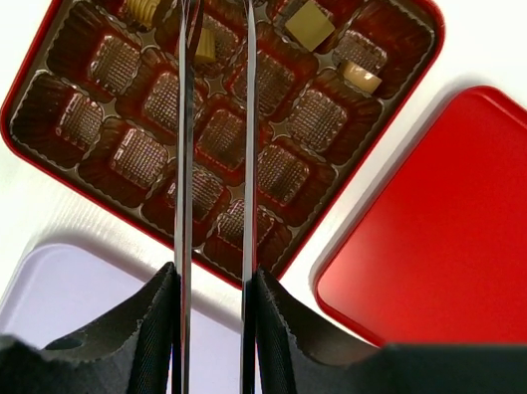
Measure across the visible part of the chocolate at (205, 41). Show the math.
True size ≈ 2.3 cm
Edge pixels: (205, 27), (205, 63)
Size in pixels = 63 − 27 = 36 px
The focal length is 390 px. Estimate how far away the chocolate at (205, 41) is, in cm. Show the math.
Depth = focal length × true size / size in pixels = 390 × 2.3 / 36 = 24.9 cm
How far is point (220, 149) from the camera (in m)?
0.261
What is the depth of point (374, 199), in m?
0.272
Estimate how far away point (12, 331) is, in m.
0.298
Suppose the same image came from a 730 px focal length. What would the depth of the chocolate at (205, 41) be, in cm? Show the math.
Depth = focal length × true size / size in pixels = 730 × 2.3 / 36 = 46.6 cm
